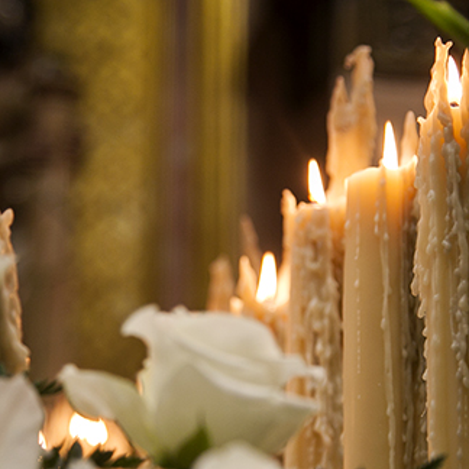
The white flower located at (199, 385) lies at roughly 19.0 inches from the camera.
